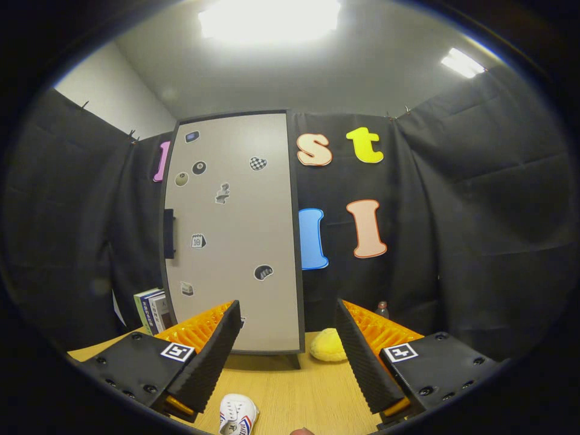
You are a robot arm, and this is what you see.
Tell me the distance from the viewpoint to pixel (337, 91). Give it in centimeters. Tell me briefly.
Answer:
Approximately 189.8 cm.
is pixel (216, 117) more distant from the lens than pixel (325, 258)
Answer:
No.
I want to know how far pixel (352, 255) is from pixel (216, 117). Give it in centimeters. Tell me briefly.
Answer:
Estimated: 86.4 cm.
